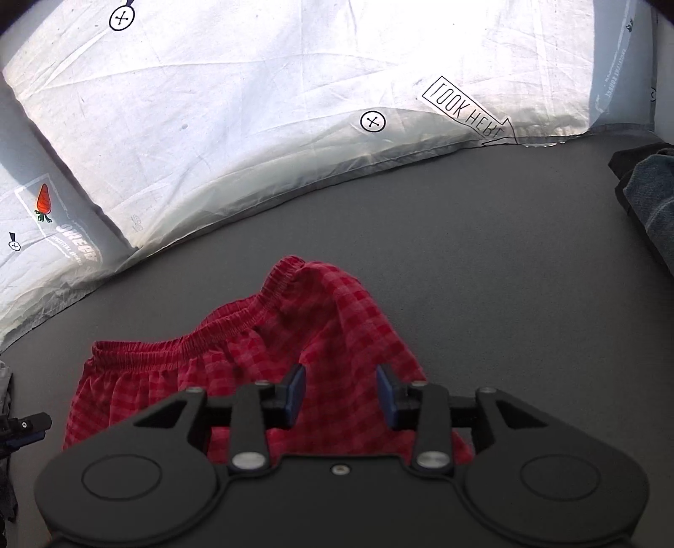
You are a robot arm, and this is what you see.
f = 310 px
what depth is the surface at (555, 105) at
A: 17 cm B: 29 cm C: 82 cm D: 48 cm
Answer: B
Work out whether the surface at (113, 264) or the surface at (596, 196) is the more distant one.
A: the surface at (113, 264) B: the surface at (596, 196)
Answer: A
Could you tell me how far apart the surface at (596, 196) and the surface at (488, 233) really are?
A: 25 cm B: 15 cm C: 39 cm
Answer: B
